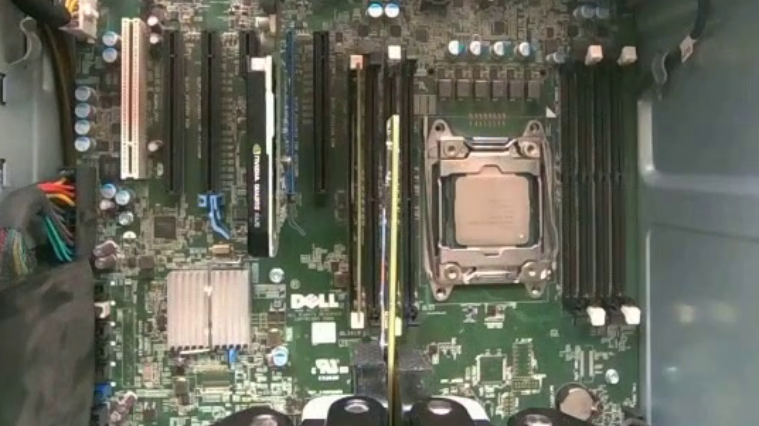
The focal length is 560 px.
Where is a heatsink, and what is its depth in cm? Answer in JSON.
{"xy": [206, 307], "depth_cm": 30.2}
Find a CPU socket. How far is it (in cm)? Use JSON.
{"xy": [489, 204], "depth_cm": 31.7}
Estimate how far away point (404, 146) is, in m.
0.32
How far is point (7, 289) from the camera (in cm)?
20.9
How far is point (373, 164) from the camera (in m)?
0.32
